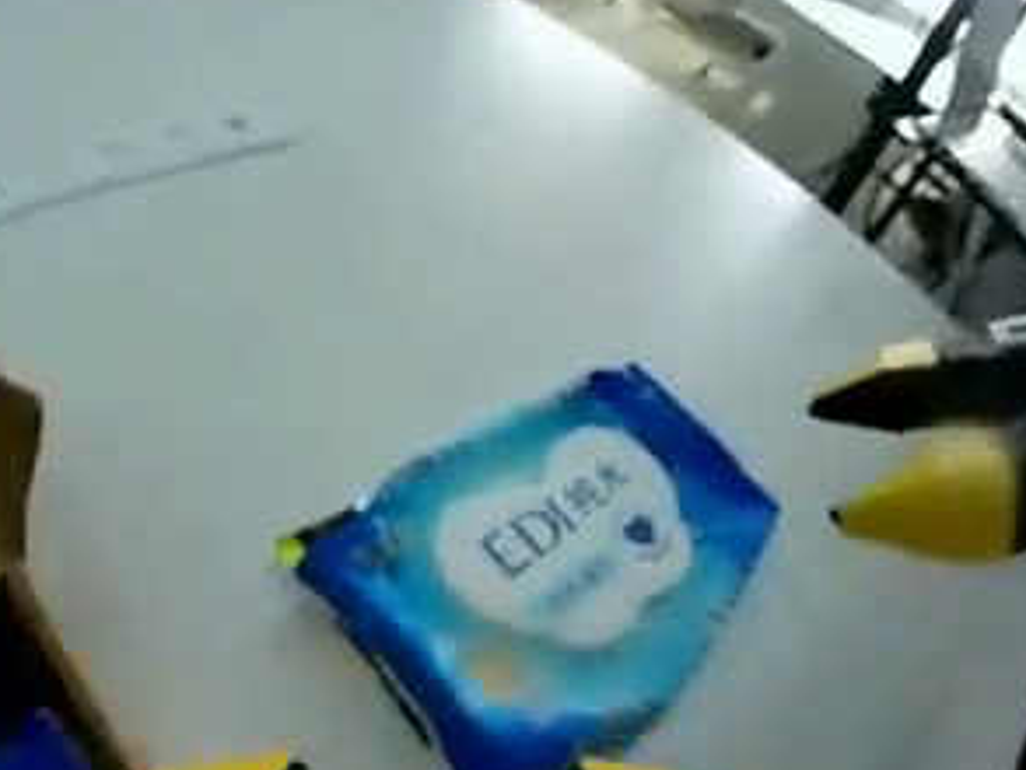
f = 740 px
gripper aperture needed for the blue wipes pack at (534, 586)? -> 11.9 centimetres
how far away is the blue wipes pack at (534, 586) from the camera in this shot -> 24.3 centimetres
